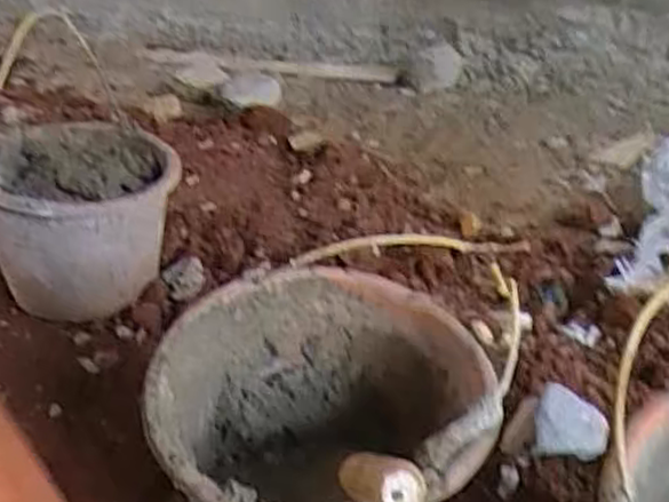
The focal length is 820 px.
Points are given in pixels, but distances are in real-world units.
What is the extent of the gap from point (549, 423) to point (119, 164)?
61.9 centimetres

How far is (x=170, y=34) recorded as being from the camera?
231.1 cm

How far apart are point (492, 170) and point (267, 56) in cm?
83.8

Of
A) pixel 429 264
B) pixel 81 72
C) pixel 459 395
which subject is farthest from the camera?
pixel 81 72

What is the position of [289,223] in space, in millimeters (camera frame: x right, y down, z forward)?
(-70, -43, 1284)

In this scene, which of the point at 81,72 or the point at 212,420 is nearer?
the point at 212,420

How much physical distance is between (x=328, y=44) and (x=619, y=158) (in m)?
0.98

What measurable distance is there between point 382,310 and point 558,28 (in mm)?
1210

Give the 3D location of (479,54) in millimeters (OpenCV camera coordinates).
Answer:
(324, -439, 1845)

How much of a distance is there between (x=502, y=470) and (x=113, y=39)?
193.7 centimetres

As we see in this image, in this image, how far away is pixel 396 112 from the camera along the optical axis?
1.78 metres

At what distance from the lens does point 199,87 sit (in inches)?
78.23

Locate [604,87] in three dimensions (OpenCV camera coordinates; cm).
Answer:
(57.6, -34.9, 176.0)

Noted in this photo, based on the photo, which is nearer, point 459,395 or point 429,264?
point 459,395

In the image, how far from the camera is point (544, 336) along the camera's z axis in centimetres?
99.4

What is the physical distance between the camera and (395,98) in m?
1.92

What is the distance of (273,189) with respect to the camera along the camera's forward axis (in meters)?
1.39

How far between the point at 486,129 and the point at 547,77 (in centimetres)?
25.5

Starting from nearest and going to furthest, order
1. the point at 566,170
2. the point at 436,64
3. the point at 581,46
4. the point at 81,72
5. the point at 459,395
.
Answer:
the point at 459,395
the point at 566,170
the point at 581,46
the point at 436,64
the point at 81,72

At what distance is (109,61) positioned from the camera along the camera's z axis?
2284mm

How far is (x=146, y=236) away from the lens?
3.556ft

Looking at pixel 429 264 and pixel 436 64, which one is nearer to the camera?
pixel 429 264

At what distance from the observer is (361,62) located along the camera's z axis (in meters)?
2.03
